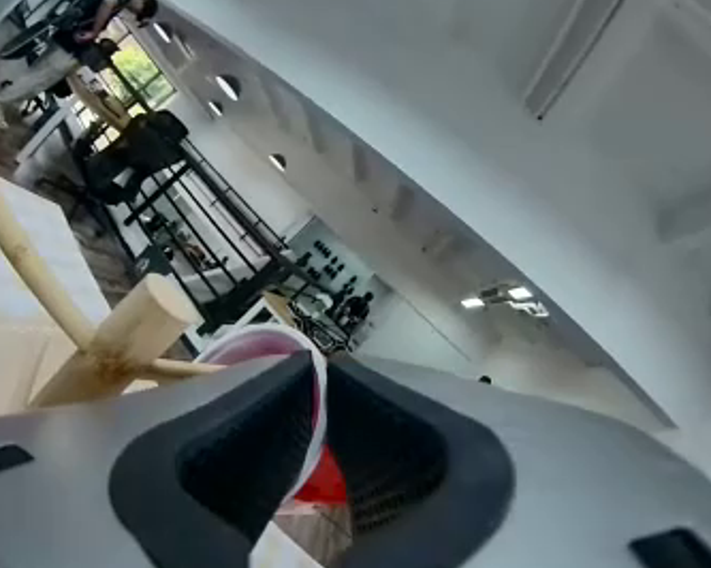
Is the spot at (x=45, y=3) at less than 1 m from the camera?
no

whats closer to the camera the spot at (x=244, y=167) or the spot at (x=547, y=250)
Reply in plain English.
Closer: the spot at (x=547, y=250)

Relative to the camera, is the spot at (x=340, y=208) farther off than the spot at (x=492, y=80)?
yes

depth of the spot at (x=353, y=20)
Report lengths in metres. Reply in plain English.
2.72 m from the camera.

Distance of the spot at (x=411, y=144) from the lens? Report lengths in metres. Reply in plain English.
It's about 2.63 m away.

